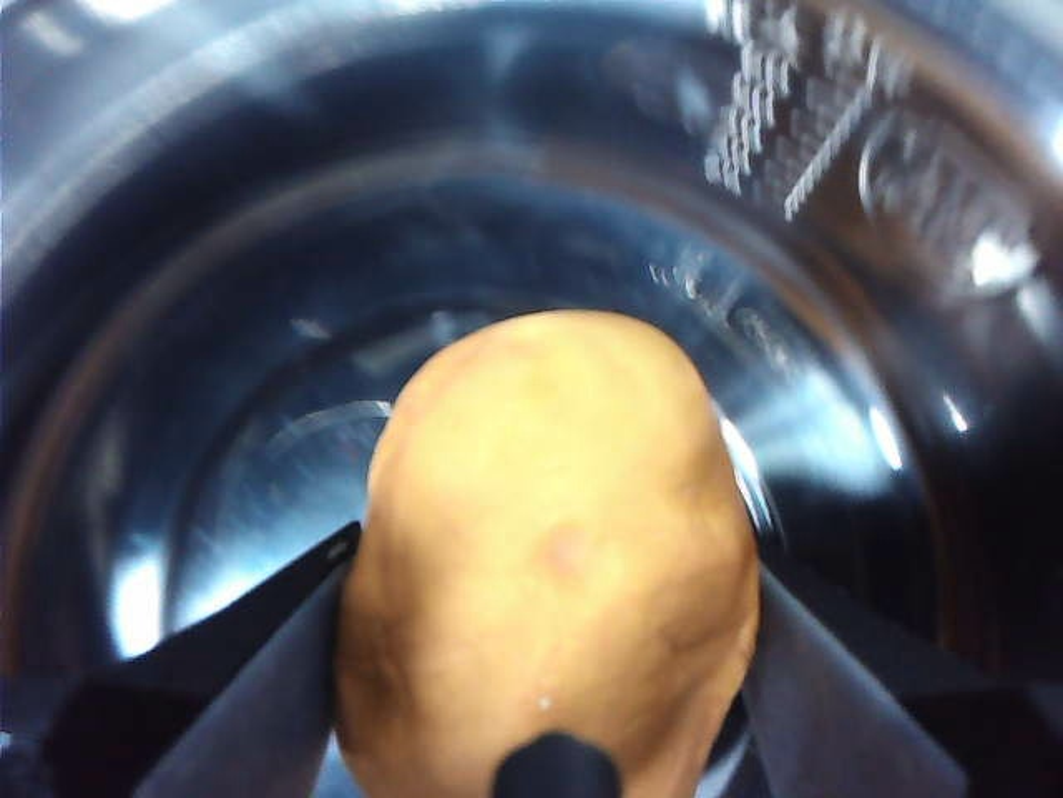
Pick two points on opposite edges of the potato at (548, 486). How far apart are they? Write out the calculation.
True size ~ 5.5 cm
Edges: (548, 313), (548, 730)
Apparent size = 730 - 313 = 417 px
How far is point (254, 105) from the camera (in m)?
0.130
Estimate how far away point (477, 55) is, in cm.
12.4
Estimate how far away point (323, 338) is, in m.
0.172
